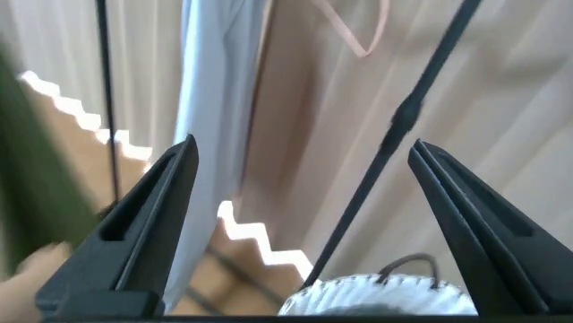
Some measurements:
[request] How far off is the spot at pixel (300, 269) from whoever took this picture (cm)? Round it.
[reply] 104cm
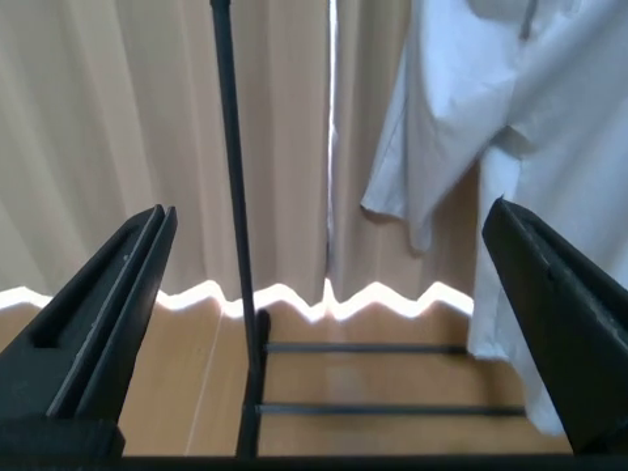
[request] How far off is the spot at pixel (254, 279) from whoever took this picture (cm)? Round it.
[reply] 109cm
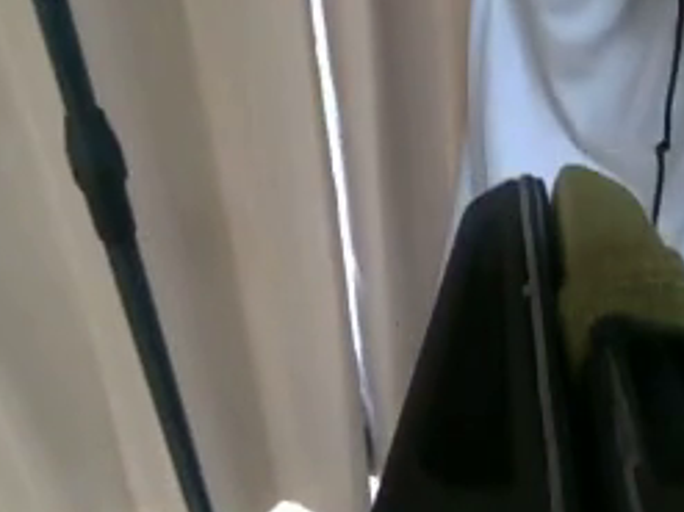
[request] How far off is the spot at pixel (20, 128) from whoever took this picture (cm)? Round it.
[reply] 88cm
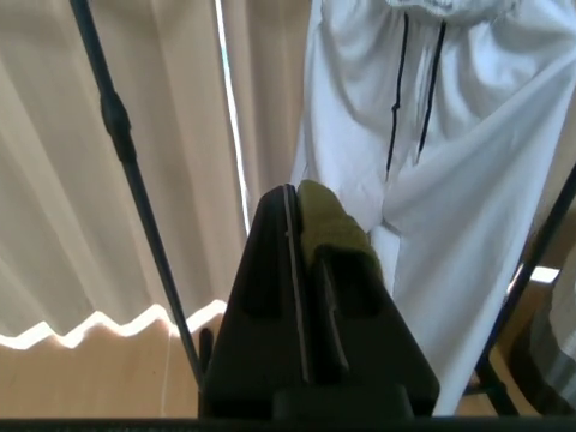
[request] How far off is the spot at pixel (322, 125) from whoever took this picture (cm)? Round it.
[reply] 66cm
